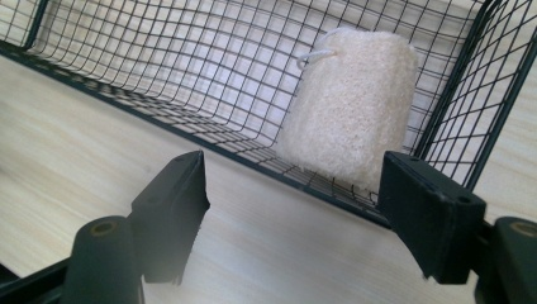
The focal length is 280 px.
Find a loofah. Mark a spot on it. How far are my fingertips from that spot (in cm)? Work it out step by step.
Where the fingertips would meet: at (289, 167), depth ≈ 11.2 cm
Loofah: at (355, 108), depth ≈ 13.3 cm
Ahead = object depth - fingertip depth = 13.3 - 11.2 = 2.1 cm
Right of the fingertips ≈ 3.3 cm
Down from the fingertips ≈ -2.8 cm
Distance = √(ahead² + right² + down²) = √(2.1² + 3.3² + (-2.8)²) = 4.8 cm
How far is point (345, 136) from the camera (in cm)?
13.1
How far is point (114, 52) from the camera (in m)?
0.250
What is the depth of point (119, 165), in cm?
24.1
